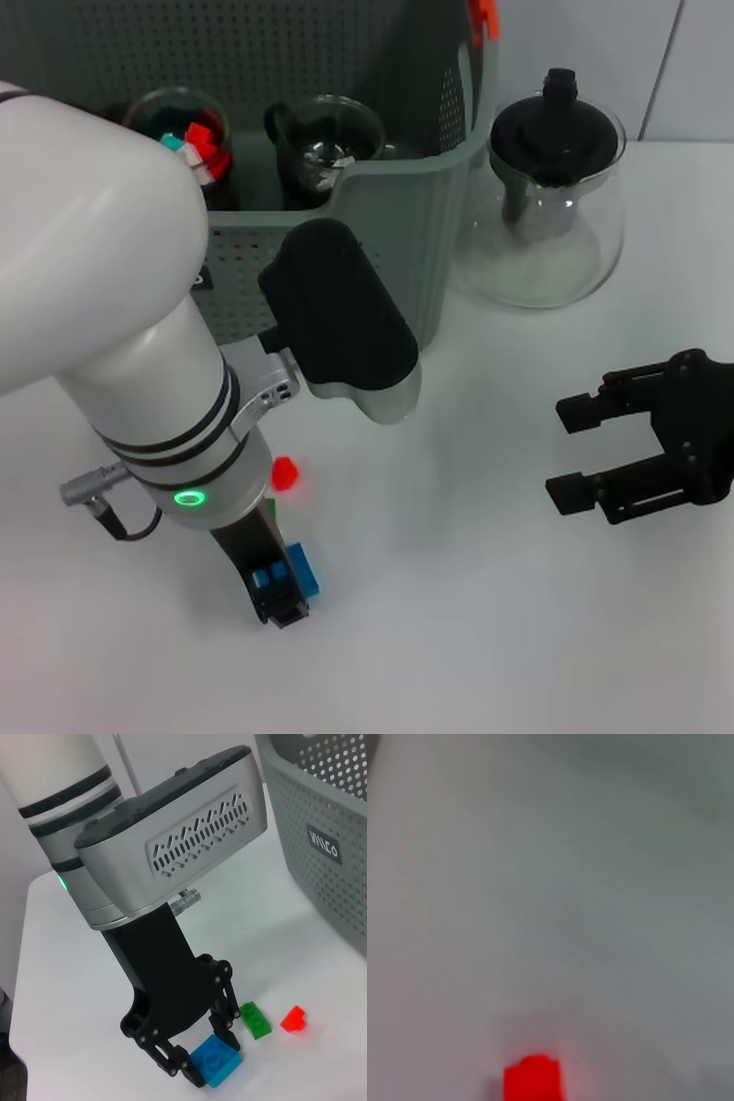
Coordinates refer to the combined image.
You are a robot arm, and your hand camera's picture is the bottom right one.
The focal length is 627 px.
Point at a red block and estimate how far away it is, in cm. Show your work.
Location: (534, 1083)
Endpoints: (503, 1078), (562, 1078)
Apparent size = 562 - 503 = 59 px
Real size ≈ 1.6 cm
Depth = focal length * real size / apparent size = 627 * 1.6 / 59 = 17.0 cm
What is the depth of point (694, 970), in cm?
19.2
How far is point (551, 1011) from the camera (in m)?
0.190
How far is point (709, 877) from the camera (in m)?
0.197
